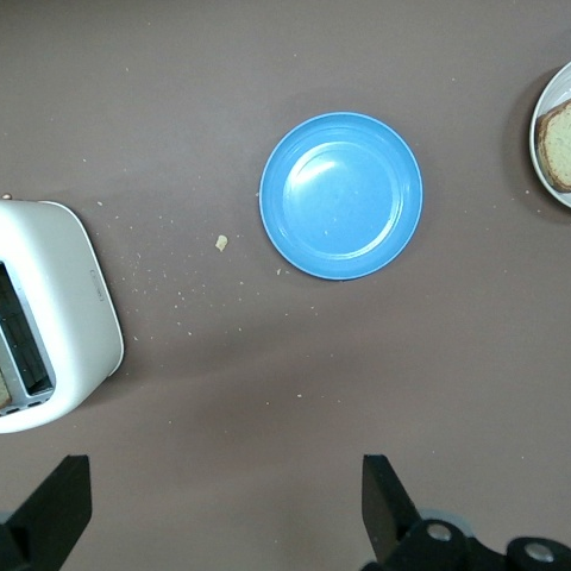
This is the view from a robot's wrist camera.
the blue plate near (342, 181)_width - 19.8 cm
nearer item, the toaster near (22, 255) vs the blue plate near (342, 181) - the toaster
